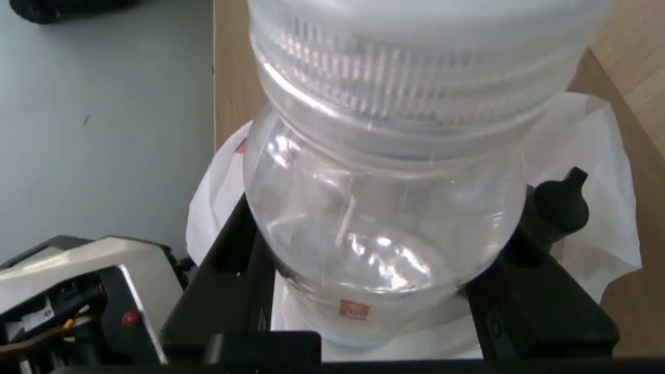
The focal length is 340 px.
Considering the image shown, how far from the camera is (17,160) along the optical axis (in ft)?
3.402

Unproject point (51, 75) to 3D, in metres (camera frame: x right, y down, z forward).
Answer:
(-0.989, -0.389, 1.180)

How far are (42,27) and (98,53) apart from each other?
28.1 centimetres

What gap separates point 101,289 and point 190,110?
0.624 m

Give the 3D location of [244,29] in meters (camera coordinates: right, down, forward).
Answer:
(-0.106, -0.190, 0.410)

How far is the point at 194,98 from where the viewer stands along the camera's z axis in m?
1.146

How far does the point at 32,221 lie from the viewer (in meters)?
0.968

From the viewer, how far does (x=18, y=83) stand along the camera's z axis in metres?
1.162

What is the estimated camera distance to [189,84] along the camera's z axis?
1.169 meters

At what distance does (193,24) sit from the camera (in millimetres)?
1296

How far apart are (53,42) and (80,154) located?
0.540 m

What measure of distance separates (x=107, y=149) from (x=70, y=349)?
2.011 feet

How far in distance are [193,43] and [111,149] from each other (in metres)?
0.495

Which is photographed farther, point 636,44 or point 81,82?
point 81,82

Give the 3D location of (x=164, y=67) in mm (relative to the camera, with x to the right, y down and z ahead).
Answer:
(-598, -424, 1202)

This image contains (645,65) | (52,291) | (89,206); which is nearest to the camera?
(645,65)

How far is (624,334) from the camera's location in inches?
10.90

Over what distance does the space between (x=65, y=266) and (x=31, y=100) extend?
0.785 metres

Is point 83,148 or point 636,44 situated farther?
point 83,148

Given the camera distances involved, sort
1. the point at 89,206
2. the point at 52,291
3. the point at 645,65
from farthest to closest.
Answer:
the point at 89,206, the point at 52,291, the point at 645,65

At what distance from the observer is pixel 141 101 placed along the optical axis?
1.138m

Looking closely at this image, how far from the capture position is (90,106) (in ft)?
3.692
